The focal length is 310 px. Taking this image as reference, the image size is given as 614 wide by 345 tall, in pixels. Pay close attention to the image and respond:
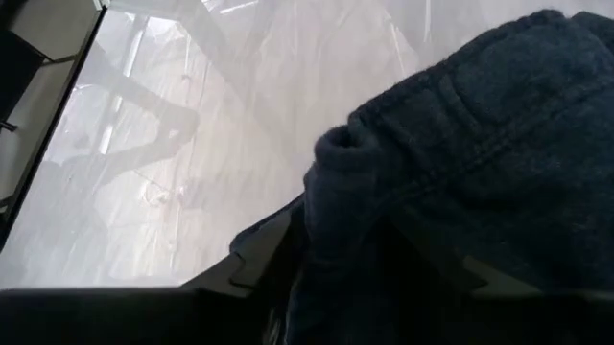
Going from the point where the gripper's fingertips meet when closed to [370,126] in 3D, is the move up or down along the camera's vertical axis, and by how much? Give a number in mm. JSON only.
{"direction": "up", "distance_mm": 34}

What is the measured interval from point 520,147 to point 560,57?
0.117ft

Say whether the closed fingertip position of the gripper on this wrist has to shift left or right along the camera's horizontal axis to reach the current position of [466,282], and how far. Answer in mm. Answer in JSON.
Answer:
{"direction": "right", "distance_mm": 21}

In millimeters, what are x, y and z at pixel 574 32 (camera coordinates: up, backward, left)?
(52, -112, -97)

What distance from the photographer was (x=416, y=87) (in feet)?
0.360

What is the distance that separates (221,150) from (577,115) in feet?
0.592

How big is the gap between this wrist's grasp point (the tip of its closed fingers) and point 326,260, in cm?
2.0

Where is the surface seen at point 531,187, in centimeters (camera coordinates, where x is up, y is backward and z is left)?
(-0.5, -10.7, -7.8)

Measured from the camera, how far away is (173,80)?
0.258 meters

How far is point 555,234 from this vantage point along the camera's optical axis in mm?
106

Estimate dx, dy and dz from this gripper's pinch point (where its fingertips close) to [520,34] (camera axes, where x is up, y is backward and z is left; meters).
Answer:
(0.070, -0.005, -0.068)

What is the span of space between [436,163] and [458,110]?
2.0 cm

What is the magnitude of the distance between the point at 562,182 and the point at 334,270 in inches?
3.34

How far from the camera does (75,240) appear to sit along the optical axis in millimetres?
208

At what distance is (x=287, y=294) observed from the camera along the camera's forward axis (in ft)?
0.278

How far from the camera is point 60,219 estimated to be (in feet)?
0.726

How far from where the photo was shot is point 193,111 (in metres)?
0.233

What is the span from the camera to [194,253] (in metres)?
0.175

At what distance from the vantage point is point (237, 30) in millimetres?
262

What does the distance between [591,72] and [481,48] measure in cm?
3.7

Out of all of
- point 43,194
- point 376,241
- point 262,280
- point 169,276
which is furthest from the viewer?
point 43,194

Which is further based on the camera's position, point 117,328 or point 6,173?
point 6,173

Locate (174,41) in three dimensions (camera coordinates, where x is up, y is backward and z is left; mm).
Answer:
(122, -284, 123)

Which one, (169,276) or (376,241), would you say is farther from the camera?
(169,276)

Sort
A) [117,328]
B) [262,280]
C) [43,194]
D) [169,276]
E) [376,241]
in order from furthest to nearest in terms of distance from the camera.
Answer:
[43,194] → [169,276] → [376,241] → [262,280] → [117,328]

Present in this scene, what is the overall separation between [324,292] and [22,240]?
0.247 meters

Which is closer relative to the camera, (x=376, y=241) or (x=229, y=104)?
(x=376, y=241)
